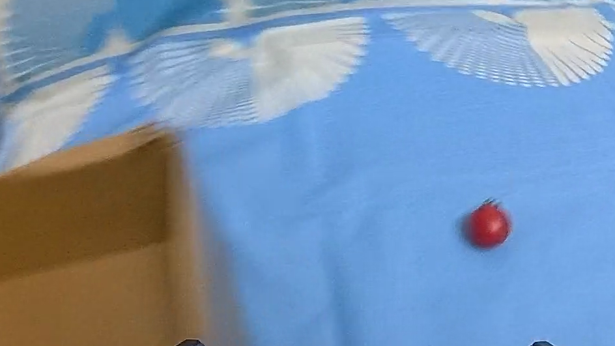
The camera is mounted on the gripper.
[request] Measure the brown cardboard box near (39, 262) to the small red fruit near (485, 225), straight line. In inches, please.
[reply] My estimate is 13.1 inches.
[request] The small red fruit near (485, 225) — how wide is it in reality, in inches?
[reply] Close to 1.4 inches.
[request] Depth to the brown cardboard box near (39, 262), please. In inches, please.
[reply] Roughly 11.8 inches.
